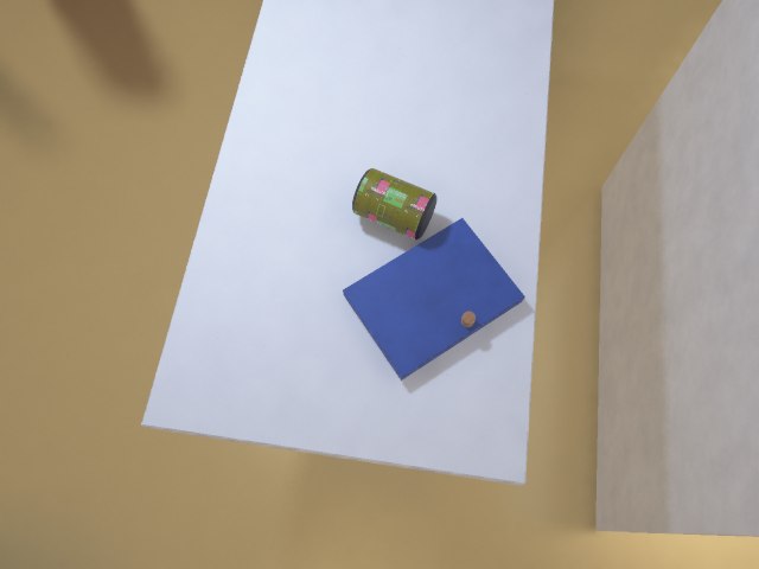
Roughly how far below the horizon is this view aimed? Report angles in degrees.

69

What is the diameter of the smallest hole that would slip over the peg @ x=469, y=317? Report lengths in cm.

2

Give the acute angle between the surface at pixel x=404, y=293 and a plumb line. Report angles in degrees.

90

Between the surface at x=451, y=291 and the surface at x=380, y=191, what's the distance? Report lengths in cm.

18

